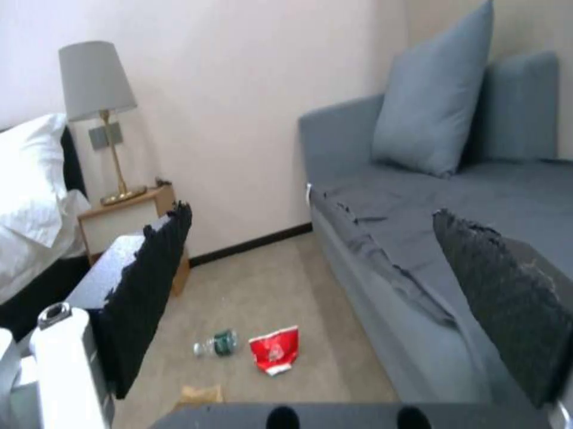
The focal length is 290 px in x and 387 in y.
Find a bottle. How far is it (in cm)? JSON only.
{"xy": [224, 343], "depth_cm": 105.2}
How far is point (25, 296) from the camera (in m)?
1.102
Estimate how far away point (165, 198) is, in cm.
160.9
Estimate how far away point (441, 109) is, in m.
1.119
